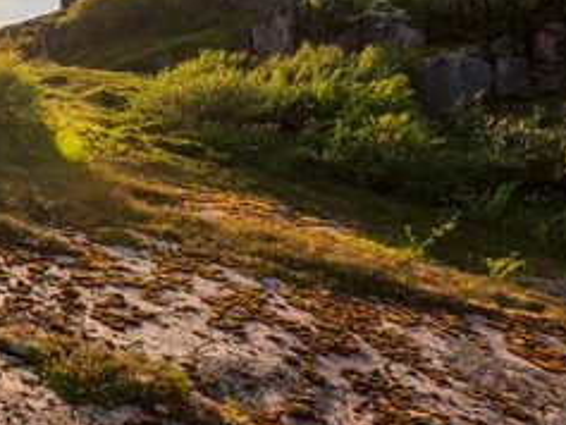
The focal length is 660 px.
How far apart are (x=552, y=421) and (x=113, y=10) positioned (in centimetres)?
7588

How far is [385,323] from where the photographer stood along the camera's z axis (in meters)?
10.8

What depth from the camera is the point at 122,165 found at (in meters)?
19.8

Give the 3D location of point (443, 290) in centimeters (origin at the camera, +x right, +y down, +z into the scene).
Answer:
(297, 155, 1321)

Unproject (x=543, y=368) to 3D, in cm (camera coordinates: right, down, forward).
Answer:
(389, 245, 1059)

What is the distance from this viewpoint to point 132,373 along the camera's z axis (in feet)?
21.8

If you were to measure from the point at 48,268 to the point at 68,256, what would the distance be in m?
0.81

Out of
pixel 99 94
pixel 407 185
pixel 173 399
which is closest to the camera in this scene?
pixel 173 399

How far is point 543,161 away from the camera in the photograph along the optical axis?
24497 millimetres

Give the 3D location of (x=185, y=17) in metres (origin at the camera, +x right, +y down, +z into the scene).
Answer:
(-11.52, -21.42, 77.07)

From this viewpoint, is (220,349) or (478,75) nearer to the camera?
(220,349)

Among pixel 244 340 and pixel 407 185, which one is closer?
pixel 244 340

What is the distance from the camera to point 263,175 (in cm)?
2338

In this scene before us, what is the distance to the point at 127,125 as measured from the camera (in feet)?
90.1

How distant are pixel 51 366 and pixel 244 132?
844 inches

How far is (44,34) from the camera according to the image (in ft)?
258

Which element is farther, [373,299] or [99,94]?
[99,94]

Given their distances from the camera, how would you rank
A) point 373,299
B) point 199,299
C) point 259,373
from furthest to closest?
point 373,299, point 199,299, point 259,373

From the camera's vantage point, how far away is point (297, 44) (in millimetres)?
48971

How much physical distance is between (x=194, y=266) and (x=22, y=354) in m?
5.01

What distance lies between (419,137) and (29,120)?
43.1 ft

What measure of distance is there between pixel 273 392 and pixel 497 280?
9788mm

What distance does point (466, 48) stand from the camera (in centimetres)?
3991
